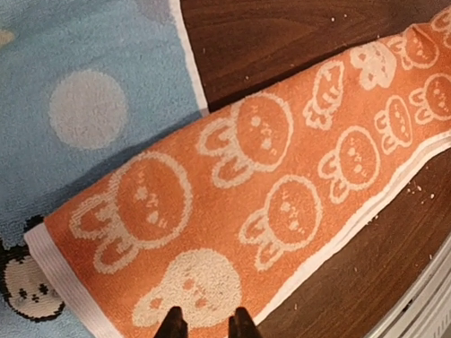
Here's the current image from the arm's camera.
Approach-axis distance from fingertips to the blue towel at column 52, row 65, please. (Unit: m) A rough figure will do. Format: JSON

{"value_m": 0.09}

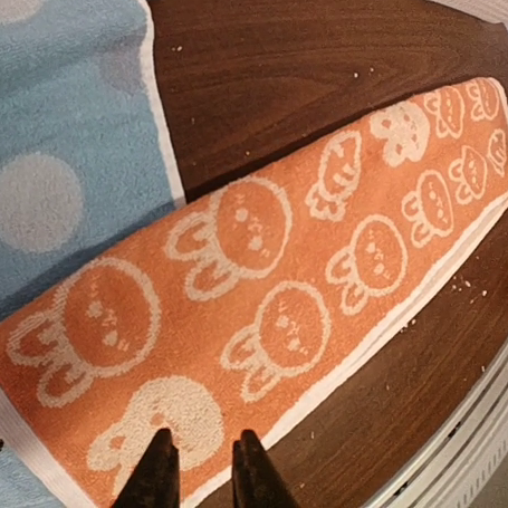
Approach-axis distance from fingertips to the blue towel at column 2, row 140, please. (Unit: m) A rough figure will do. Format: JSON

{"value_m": 0.09}

